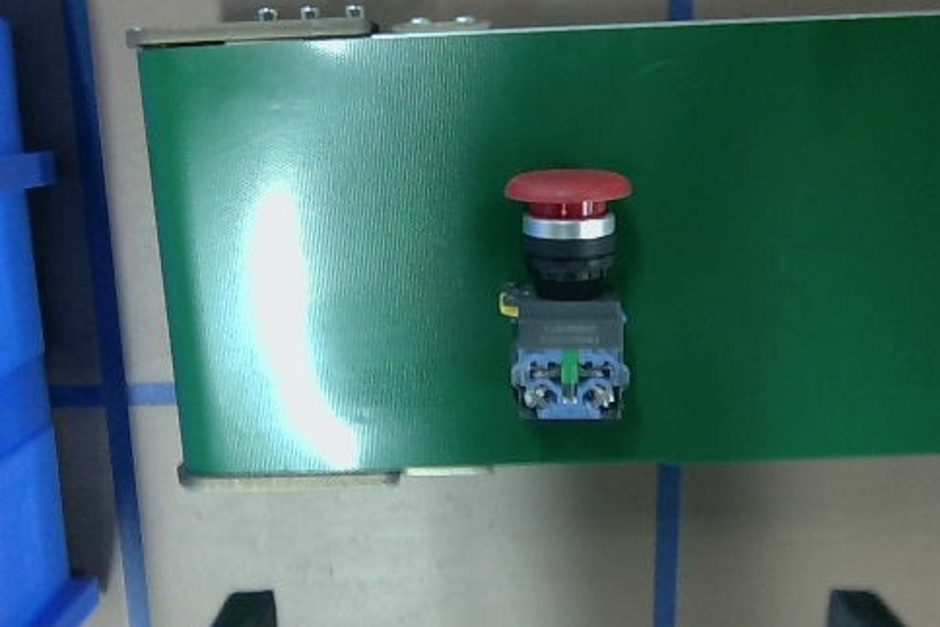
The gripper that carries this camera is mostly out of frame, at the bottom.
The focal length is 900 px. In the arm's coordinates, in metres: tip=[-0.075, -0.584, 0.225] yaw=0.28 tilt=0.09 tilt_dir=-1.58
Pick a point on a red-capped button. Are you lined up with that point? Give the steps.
Red-capped button: at (556, 193)
Going straight down, the gripper lands at: (539, 385)
Error right in the picture ≈ 0.005 m
Error up in the picture ≈ 0.062 m
Picture right, in the arm's axes = (cos(yaw), sin(yaw)) = (cos(0.28), sin(0.28)) = (0.961, 0.276)
Picture up, in the arm's axes = (-sin(yaw), cos(yaw)) = (-0.276, 0.961)
Move = error right * picture right + error up * picture up = 0.005 * (0.961, 0.276) + 0.062 * (-0.276, 0.961) = (-0.012, 0.061) m
New position = tip + move = (-0.075, -0.584) + (-0.012, 0.061) = (-0.087, -0.523) m
Length of the move = sqrt((-0.012)^2 + 0.061^2) = 0.062 m
Lined up (within 0.02 m)? 0.062 >= 0.02, so no
